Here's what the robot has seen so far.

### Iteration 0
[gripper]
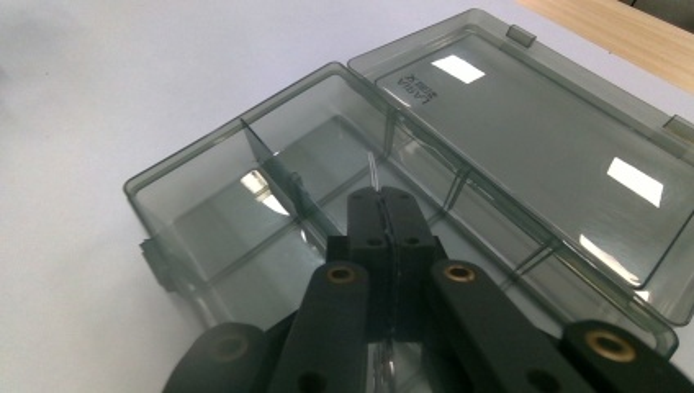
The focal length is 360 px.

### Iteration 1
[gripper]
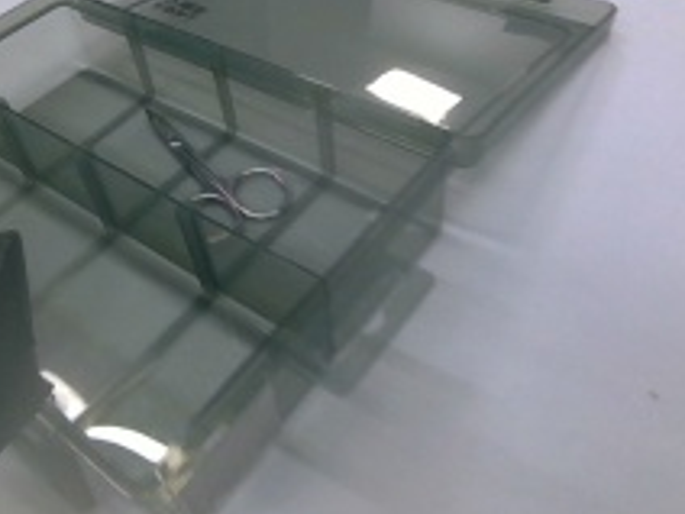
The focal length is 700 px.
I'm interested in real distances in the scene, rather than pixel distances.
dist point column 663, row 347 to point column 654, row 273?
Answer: approx. 2.7 cm
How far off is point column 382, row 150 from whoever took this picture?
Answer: approx. 23.2 cm
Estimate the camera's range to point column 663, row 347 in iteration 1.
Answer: approx. 20.6 cm
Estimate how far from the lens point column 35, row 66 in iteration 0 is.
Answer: approx. 26.9 cm
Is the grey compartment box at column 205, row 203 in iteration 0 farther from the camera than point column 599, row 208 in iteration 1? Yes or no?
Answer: no
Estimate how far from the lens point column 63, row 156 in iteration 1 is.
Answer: approx. 23.2 cm
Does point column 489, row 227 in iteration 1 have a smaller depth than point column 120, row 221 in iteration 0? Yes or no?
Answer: no
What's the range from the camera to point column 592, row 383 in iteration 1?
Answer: approx. 20.0 cm
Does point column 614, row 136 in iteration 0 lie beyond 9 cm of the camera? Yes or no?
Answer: yes
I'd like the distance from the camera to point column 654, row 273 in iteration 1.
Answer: approx. 22.3 cm
